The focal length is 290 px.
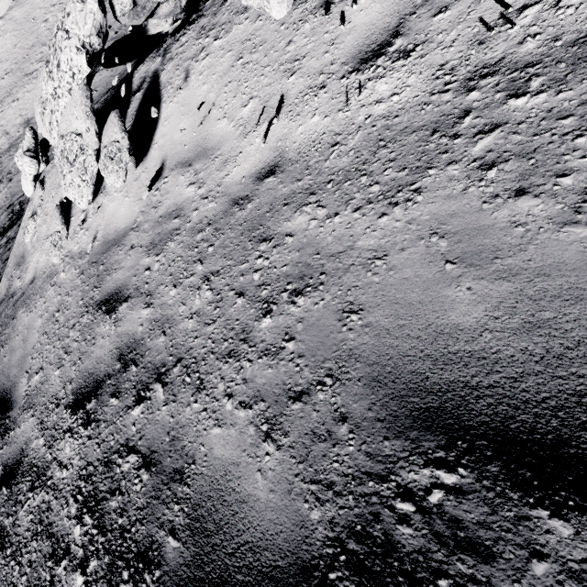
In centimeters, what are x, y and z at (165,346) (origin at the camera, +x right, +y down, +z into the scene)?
(-109, 45, 250)

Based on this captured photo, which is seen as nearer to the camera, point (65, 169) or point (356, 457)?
point (356, 457)

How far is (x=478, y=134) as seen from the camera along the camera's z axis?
1816mm

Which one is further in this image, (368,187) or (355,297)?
(368,187)

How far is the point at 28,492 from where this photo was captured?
8.91 feet

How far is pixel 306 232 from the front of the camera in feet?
7.27

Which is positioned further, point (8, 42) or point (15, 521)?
point (8, 42)

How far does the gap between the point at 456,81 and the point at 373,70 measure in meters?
0.74

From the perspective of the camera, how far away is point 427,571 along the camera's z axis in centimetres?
111

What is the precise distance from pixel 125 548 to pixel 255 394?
127cm

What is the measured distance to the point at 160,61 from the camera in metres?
4.94

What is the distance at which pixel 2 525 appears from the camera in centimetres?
276

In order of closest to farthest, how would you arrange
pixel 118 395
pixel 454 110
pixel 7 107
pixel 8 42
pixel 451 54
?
pixel 454 110
pixel 451 54
pixel 118 395
pixel 7 107
pixel 8 42

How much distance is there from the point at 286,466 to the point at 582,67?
9.03ft

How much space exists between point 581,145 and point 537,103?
1.38 ft

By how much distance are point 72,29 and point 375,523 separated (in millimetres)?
6596

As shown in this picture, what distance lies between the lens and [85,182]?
4.57m

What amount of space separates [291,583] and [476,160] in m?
2.41

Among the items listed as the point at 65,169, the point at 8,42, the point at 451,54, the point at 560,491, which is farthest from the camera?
the point at 8,42

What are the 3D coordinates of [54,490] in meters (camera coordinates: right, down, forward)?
(-2.03, 1.67, 2.49)

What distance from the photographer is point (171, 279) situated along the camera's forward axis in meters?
2.90

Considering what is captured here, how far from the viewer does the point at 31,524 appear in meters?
2.49

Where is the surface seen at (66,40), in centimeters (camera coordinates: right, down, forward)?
(-328, -365, 424)
